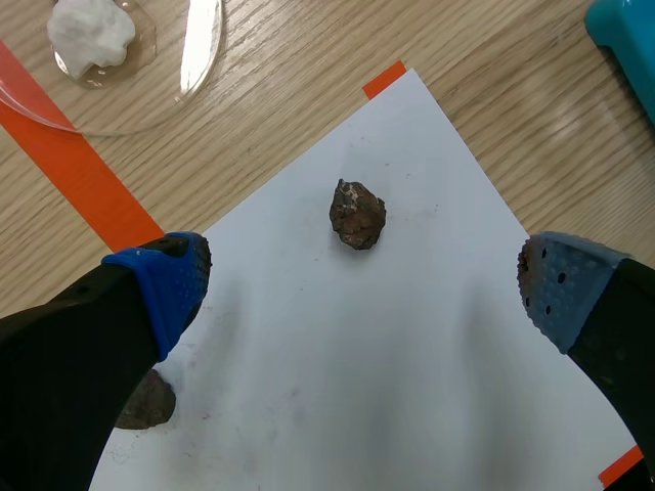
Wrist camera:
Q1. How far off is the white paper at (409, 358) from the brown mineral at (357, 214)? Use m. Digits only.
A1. 0.069

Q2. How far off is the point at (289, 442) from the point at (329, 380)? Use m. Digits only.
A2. 0.031

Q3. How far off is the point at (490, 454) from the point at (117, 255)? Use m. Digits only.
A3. 0.175

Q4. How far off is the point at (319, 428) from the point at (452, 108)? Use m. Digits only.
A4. 0.143

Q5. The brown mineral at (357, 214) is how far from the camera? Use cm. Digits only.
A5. 14.1

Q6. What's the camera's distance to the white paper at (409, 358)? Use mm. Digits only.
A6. 170

